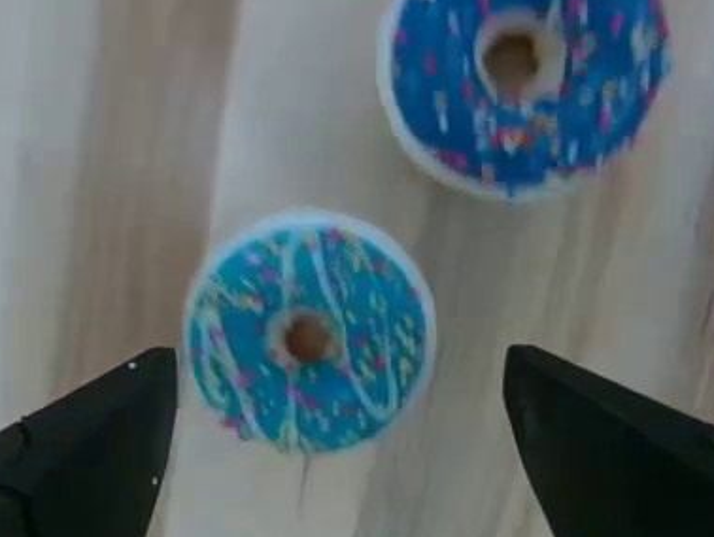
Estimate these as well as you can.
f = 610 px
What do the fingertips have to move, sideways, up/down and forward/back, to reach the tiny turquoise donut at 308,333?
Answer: Left: 7 millimeters / up: 11 millimeters / back: 5 millimeters.
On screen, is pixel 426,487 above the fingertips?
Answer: No.
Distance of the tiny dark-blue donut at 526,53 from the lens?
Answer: Around 102 millimeters.
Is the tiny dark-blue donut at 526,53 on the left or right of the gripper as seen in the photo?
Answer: Right.
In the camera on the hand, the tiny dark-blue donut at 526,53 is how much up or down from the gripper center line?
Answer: Up: 55 millimeters.
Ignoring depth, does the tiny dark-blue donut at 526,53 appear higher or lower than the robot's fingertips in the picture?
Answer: Higher.
